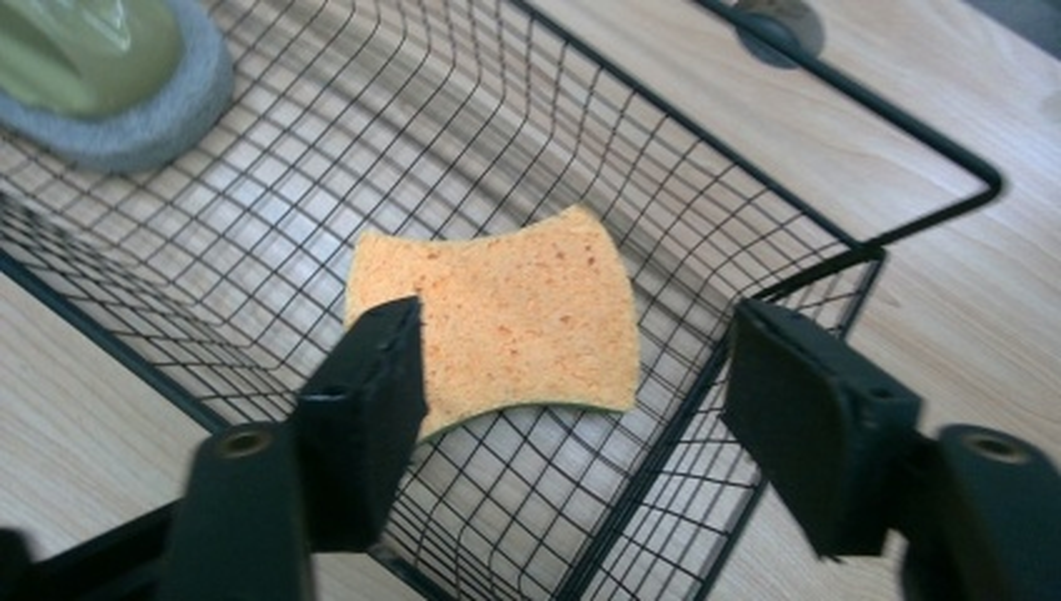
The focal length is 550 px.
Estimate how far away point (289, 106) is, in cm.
23.0
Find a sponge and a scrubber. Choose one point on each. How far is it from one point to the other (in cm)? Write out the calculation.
Sponge: pixel (501, 311), depth ≈ 18.8 cm
Scrubber: pixel (101, 76), depth ≈ 18.7 cm
Offset in the image plane ≈ 16.1 cm
Depth offset = 18.8 − 18.7 = 0.1 cm
Total distance = √(offset in the image plane² + depth offset²) = √(16.1² + 0.1²) = 16.1 cm
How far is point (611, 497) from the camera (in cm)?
20.2
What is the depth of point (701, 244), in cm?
23.3
